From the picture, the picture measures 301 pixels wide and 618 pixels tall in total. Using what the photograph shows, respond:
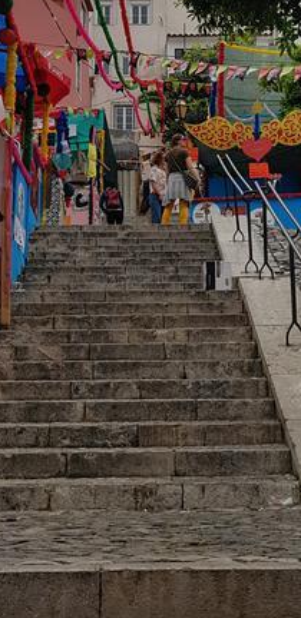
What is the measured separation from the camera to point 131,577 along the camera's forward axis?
407 centimetres

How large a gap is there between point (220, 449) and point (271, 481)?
52cm

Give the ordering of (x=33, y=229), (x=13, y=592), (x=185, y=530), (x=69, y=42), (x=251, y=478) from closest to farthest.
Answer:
(x=13, y=592)
(x=185, y=530)
(x=251, y=478)
(x=33, y=229)
(x=69, y=42)

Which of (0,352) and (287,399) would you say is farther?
(0,352)

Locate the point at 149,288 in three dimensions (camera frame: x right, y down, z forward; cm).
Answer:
(-1, -25, 1121)

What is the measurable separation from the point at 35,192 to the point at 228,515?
374 inches

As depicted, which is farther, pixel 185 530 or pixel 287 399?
pixel 287 399

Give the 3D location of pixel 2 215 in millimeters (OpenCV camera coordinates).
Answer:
(-1430, -906, 9285)

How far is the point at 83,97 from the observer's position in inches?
1464

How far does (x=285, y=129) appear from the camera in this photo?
2346cm

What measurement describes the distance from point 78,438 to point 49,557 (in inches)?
105

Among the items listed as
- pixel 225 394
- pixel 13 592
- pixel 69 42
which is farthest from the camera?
pixel 69 42

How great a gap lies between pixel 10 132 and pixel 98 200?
52.4 ft

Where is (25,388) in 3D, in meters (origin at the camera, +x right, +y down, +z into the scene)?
(-1.04, 0.65, 8.12)

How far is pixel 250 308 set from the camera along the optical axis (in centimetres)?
961

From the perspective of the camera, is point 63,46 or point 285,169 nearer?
point 63,46

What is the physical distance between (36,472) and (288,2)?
9.78 m

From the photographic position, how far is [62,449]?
7.02 meters

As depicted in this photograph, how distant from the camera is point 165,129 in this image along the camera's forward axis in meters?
34.9

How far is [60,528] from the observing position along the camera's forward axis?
18.1 feet

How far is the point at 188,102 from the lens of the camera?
3321 cm

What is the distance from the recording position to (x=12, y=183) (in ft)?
35.2

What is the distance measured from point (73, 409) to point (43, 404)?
0.81 ft
